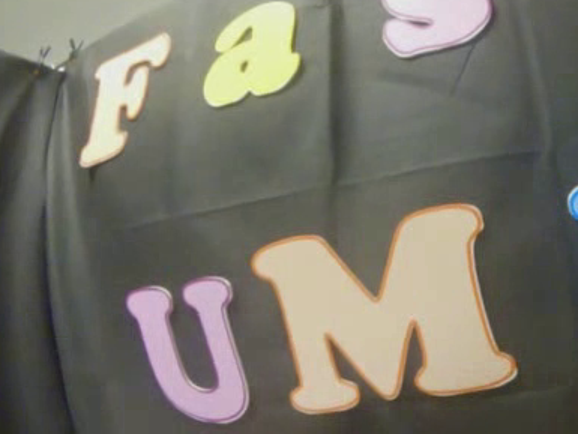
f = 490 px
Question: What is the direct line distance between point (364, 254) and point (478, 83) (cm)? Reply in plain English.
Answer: That's roughly 33.5cm.

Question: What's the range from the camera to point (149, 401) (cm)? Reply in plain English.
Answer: Looks like 89.9cm.

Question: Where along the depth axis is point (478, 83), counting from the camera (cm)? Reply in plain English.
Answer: About 65.0cm from the camera.

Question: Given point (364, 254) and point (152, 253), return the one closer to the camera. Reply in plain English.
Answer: That's point (364, 254).

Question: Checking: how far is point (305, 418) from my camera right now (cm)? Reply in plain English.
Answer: Roughly 73.0cm.

